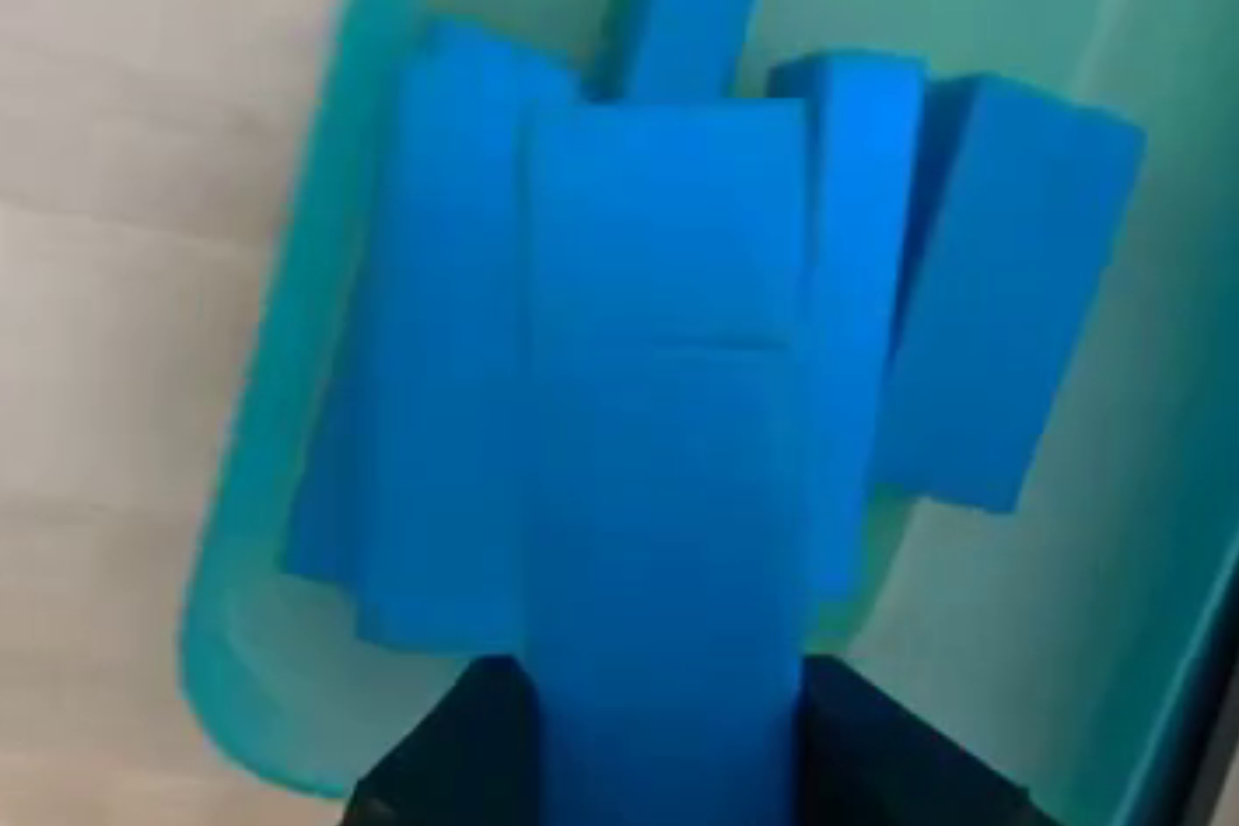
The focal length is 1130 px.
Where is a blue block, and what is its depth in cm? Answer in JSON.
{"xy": [1023, 176], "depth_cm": 16.4}
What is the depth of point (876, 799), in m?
0.075
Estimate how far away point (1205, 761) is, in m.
0.217
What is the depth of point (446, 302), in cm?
15.3
